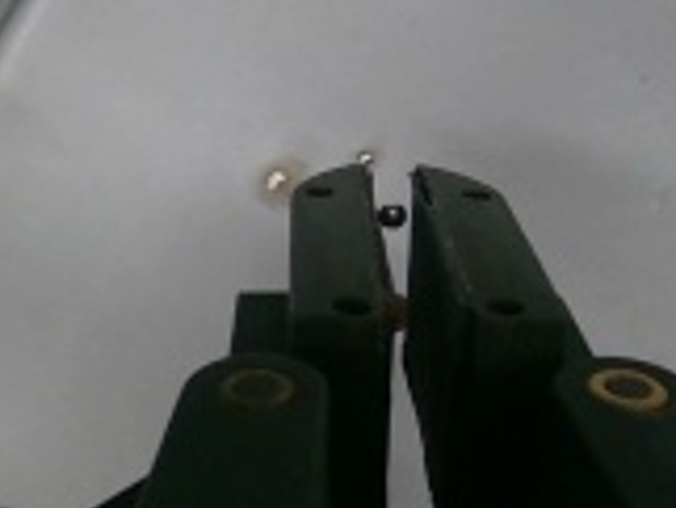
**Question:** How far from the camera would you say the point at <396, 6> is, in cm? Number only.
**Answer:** 13

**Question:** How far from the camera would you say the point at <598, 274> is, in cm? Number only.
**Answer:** 13

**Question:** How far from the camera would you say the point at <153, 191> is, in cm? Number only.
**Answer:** 13

